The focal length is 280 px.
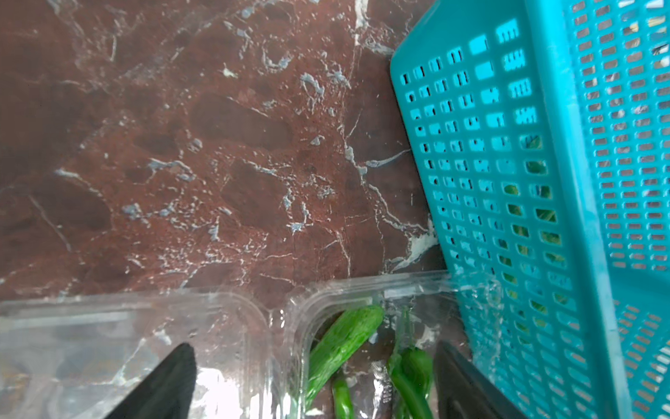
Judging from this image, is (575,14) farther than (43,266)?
Yes

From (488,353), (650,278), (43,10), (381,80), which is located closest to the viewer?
(43,10)

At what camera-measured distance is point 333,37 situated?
6.73 inches

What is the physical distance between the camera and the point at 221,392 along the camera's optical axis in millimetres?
149

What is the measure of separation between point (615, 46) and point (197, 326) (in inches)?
14.67

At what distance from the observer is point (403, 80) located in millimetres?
180

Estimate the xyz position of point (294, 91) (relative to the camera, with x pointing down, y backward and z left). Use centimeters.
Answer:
(-6.4, -16.0, 2.4)

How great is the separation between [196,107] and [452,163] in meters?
0.143

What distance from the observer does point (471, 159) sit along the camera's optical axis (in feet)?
0.505

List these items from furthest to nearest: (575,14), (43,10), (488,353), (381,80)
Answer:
(575,14), (488,353), (381,80), (43,10)

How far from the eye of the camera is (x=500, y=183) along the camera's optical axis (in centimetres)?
14.3

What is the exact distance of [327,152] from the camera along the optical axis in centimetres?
17.4

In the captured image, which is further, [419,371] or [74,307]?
[419,371]

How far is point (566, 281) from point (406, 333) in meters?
0.111

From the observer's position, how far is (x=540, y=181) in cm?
12.2

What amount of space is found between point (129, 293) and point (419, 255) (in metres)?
0.181

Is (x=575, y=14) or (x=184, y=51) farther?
(x=575, y=14)

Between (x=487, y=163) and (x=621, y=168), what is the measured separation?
9.23 inches

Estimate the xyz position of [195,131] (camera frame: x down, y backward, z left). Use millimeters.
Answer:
(-36, -134, 69)

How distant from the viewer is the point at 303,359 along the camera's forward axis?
0.173 metres

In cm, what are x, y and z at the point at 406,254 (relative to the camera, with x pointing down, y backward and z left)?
(3.0, -21.2, -5.0)

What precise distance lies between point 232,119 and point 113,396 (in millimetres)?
131

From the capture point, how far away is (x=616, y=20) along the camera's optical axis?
24.5cm
